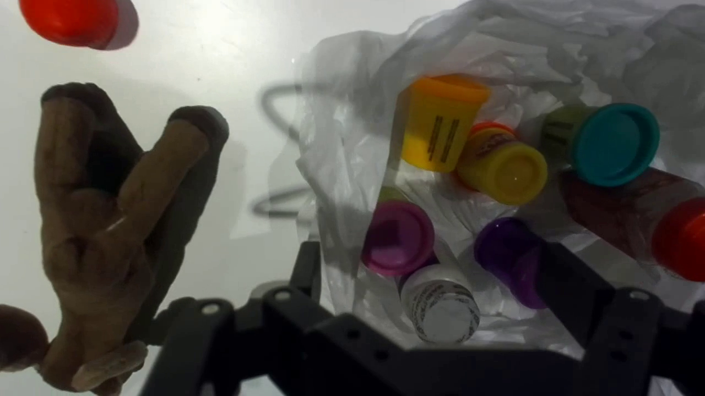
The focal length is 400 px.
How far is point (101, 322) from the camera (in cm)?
25.8
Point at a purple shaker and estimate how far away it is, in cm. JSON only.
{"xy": [508, 245], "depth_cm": 28.9}
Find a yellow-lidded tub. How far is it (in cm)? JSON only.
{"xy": [449, 97], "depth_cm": 23.5}
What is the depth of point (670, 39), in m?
0.226
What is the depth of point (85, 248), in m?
0.207
